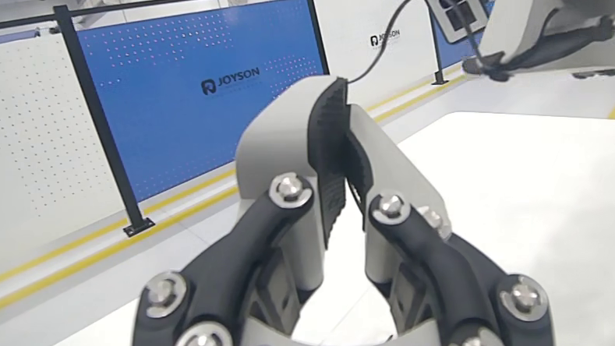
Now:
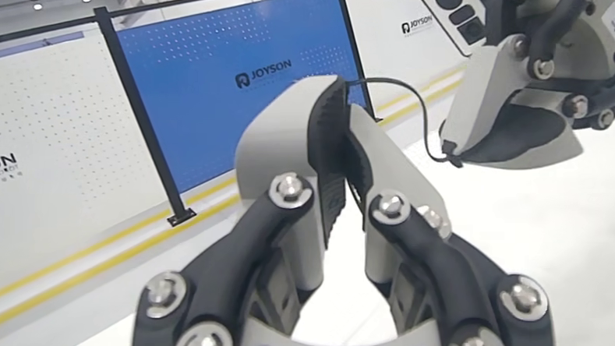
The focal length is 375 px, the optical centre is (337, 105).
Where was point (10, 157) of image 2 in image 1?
out of view
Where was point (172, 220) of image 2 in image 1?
[128, 230]
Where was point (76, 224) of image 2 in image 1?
[25, 233]
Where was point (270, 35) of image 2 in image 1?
[239, 42]
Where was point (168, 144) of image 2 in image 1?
[129, 150]
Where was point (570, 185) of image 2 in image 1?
[531, 191]
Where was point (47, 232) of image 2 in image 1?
out of view
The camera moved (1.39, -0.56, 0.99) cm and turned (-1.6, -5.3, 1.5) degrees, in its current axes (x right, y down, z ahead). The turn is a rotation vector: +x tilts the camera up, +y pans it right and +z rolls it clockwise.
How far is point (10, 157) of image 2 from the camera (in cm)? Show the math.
Match in image 1: out of view, so can't triangulate
Depth ≈ 160.4 cm
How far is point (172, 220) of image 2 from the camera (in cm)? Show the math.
Match in image 1: (128, 230)
Lens distortion: small
Corrected for the turn = (128, 230) rotated by (1.6, 5.3, -1.5) degrees = (176, 218)
Parallax in x = 176 - 172 = 4 px, too small to triangulate
Depth ≈ 196.7 cm
